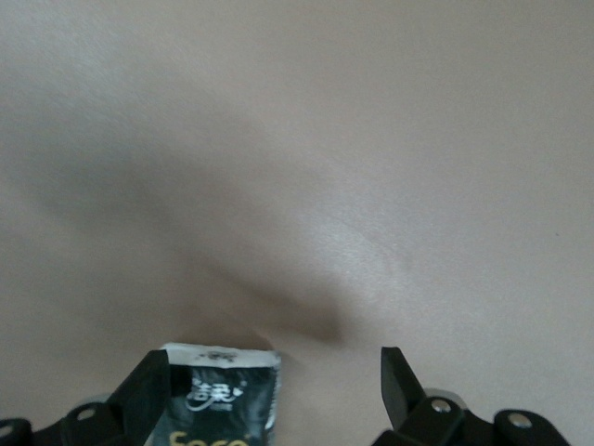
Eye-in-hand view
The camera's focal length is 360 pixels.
Relative to my fingers, the black packet is on my left.
